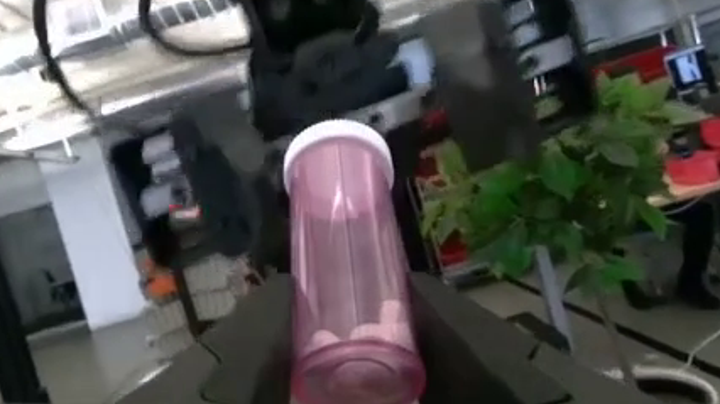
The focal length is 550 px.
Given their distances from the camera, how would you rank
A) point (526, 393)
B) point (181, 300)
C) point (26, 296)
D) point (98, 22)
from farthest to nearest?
point (26, 296)
point (98, 22)
point (181, 300)
point (526, 393)

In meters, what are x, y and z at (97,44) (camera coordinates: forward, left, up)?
(3.560, 1.814, 1.087)

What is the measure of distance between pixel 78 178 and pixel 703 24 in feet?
18.198

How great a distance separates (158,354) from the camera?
2.560 metres

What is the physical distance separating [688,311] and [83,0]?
4022mm

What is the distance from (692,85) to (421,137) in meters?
4.334

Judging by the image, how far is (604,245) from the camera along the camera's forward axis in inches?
19.33

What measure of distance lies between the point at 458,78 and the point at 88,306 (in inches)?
202.50

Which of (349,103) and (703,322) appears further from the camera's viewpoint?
(703,322)

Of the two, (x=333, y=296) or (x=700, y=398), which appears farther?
(x=700, y=398)

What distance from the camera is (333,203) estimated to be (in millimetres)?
126

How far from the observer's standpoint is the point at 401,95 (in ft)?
0.747

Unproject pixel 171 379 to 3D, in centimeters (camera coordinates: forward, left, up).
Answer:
(6.2, 2.2, -2.1)

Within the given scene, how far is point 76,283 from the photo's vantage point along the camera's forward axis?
15.056 feet

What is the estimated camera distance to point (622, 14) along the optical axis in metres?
4.891

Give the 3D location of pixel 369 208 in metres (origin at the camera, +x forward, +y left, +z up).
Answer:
(0.126, -0.002, -0.002)

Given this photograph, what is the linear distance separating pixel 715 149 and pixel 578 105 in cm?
281.7

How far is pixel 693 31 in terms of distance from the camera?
493.5 cm

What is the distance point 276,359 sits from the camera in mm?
75

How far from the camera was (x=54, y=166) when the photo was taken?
4.549 metres

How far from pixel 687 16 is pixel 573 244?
17.565 feet

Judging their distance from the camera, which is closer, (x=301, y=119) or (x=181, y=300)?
(x=301, y=119)

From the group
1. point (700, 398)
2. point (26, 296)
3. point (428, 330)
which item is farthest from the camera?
point (26, 296)
